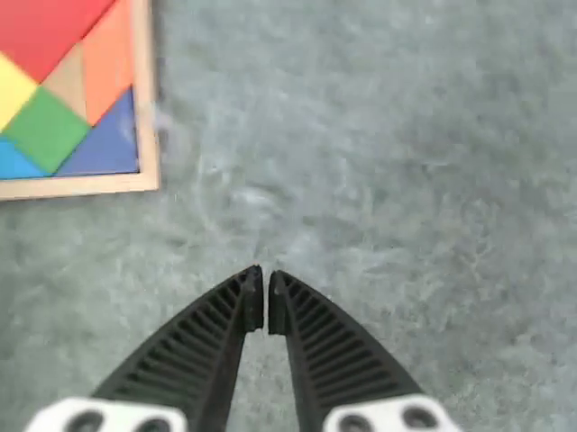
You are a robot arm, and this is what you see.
Depth of the spot at pixel (437, 254) from the viewer?
a: 52 centimetres
b: 26 centimetres
b
Depth of the spot at pixel (441, 73) from the viewer?
a: 25 centimetres
b: 13 centimetres
a
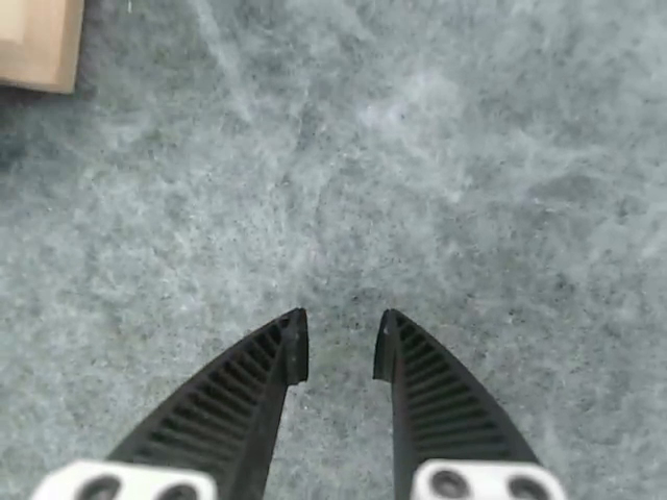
Depth of the spot at pixel (463, 143) from the viewer?
a: 7 centimetres
b: 14 centimetres
b
Depth of the spot at pixel (426, 148) from the viewer?
a: 6 centimetres
b: 14 centimetres
c: 4 centimetres
d: 9 centimetres
b
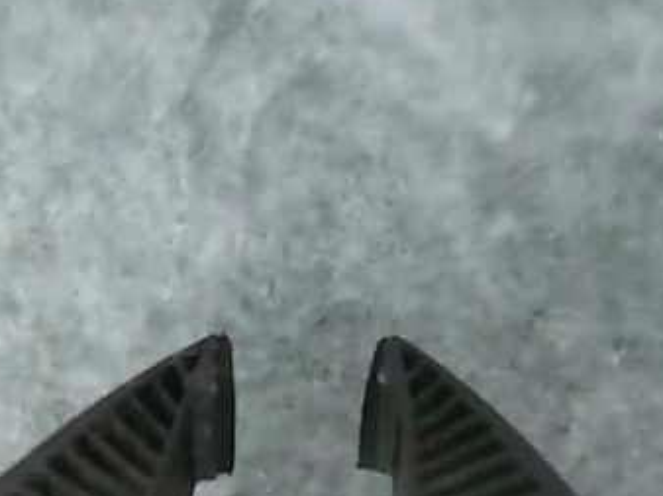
Depth of the spot at pixel (432, 273) from the viewer?
a: 8 centimetres
b: 4 centimetres
c: 14 centimetres
c
Depth of the spot at pixel (24, 112) from the viewer?
a: 7 centimetres
b: 13 centimetres
b
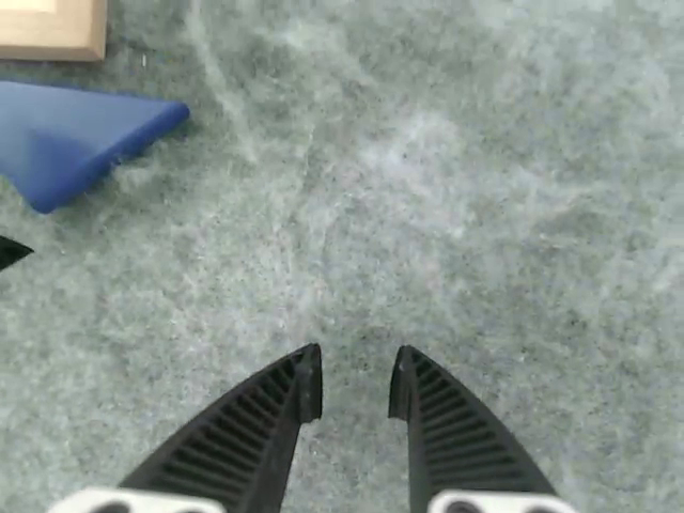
Depth of the spot at pixel (3, 125) from the viewer?
a: 8 centimetres
b: 12 centimetres
b
Depth of the spot at pixel (134, 330) from the viewer?
a: 23 centimetres
b: 13 centimetres
c: 39 centimetres
b
